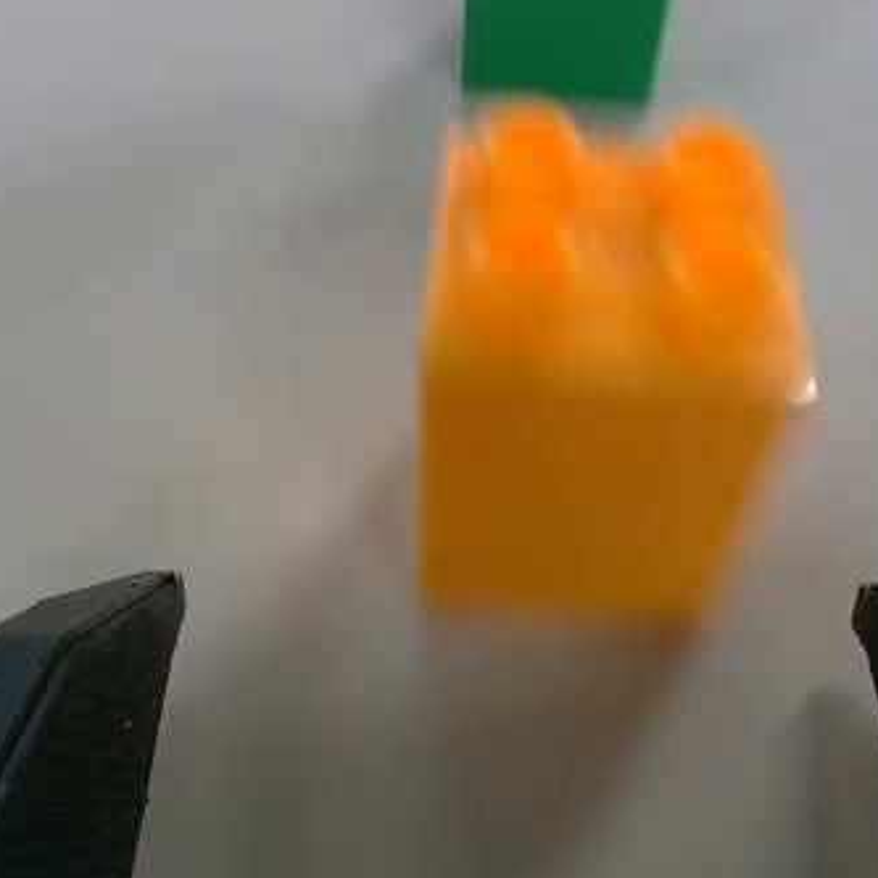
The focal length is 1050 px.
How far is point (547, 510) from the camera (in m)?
0.096
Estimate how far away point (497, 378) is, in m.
0.086
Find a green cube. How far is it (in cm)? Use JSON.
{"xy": [570, 3], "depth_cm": 15.4}
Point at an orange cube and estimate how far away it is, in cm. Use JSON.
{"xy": [610, 365], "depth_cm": 8.5}
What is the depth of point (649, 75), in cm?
16.2
